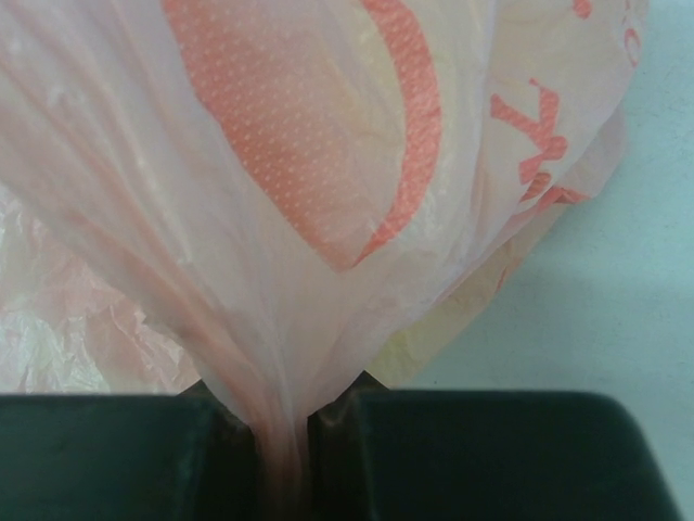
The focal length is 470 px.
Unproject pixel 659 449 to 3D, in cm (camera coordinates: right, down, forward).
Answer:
(11.2, 6.8, 18.1)

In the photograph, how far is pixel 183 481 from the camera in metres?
0.030

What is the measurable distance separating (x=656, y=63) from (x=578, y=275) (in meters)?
0.080

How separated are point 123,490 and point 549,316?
0.598ft

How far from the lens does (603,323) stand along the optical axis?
0.183 meters

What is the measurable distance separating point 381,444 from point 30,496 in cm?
2.2

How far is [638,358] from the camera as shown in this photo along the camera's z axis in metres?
0.181

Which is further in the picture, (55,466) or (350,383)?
(350,383)

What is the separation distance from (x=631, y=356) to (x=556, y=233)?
52mm

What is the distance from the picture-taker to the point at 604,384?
18.3cm

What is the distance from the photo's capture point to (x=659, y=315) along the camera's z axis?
0.180 meters

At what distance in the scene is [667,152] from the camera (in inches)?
7.02

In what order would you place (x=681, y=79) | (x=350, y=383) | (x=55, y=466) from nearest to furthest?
(x=55, y=466) < (x=350, y=383) < (x=681, y=79)

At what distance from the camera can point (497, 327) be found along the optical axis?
19.0cm

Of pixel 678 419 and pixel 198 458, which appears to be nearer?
pixel 198 458

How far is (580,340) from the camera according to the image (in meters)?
0.184

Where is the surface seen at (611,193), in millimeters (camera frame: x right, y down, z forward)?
(96, -25, 182)

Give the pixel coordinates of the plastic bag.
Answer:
[278, 217]
